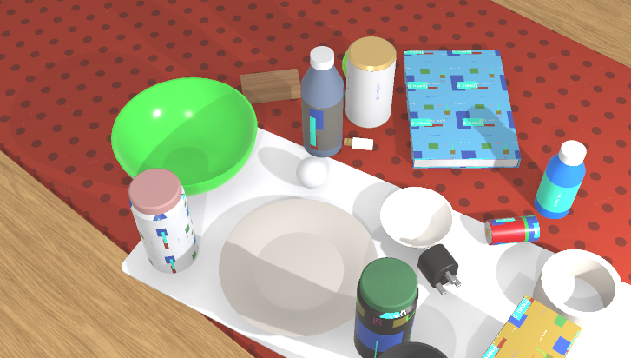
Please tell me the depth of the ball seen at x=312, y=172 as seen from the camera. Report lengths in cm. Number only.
101.8
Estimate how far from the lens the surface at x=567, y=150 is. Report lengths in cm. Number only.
94.0
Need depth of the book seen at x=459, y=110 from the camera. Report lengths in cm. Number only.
111.0
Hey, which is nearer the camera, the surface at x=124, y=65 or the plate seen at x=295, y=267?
plate seen at x=295, y=267
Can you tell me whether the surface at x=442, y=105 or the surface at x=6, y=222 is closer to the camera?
surface at x=442, y=105
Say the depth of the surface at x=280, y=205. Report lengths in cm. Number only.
101.1
